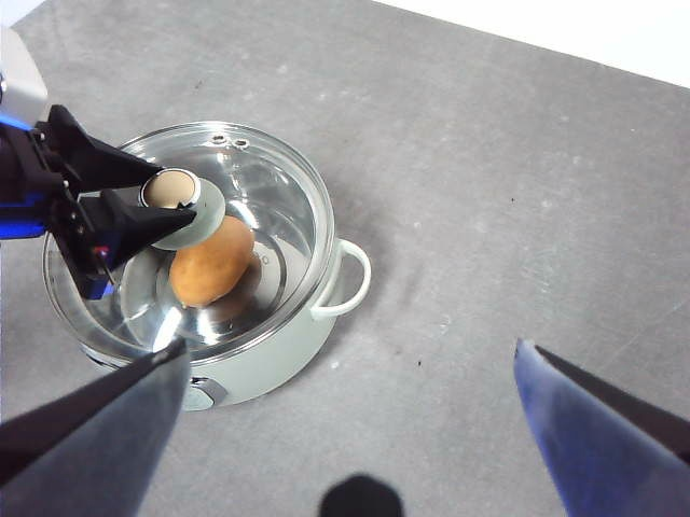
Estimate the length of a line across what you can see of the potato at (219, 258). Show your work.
Actual size: about 8.9 cm
Edge pixels: (174, 291), (253, 235)
Size in pixels = sqrt((253 - 174)^2 + (291 - 235)^2) = 97 px
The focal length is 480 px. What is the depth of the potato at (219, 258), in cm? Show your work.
Depth = focal length * actual size / size in pixels = 480 * 8.9 / 97 = 44.0 cm
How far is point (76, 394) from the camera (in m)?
0.094
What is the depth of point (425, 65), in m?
0.705
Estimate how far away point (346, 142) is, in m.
0.635
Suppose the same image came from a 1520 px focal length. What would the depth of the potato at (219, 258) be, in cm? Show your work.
Depth = focal length * actual size / size in pixels = 1520 * 8.9 / 97 = 139.5 cm
